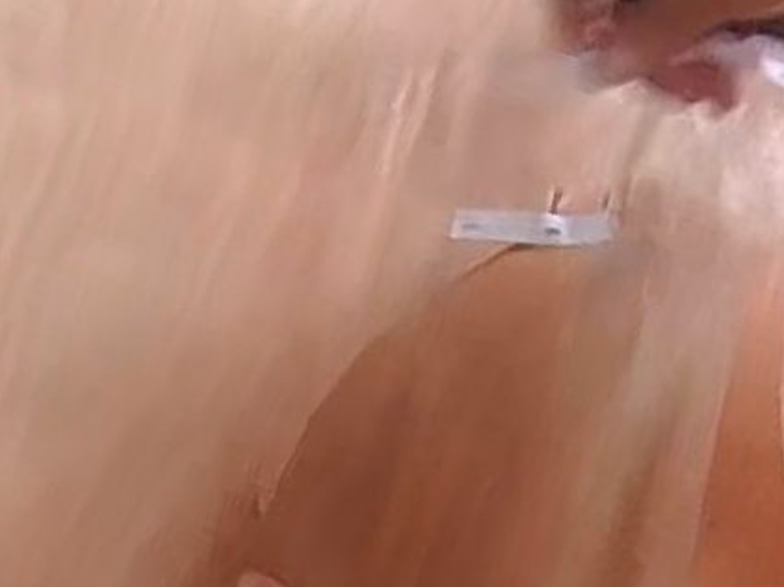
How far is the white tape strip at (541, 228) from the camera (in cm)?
48.0
